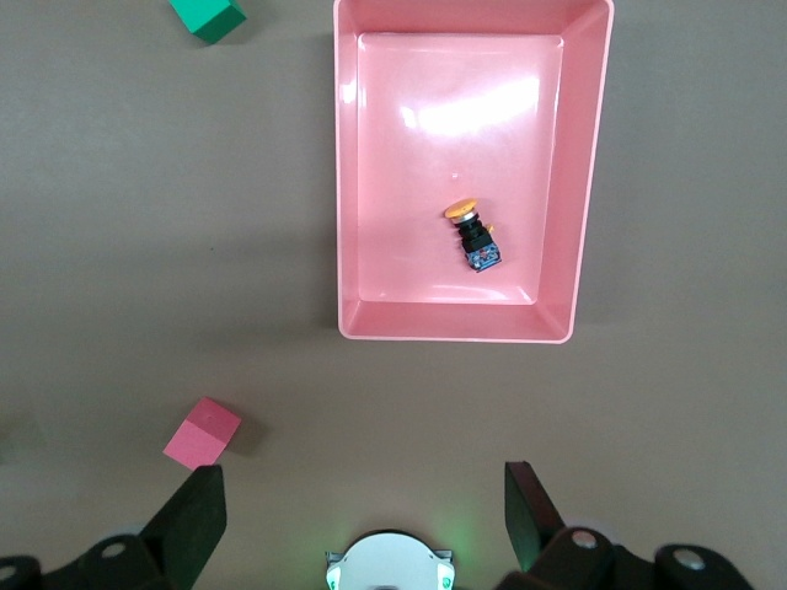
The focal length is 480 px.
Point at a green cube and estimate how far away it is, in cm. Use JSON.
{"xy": [209, 19], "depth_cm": 45.7}
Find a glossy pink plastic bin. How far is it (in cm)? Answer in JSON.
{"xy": [469, 97], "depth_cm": 51.3}
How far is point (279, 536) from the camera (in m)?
0.698
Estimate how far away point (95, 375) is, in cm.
62.8
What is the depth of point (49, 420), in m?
0.650
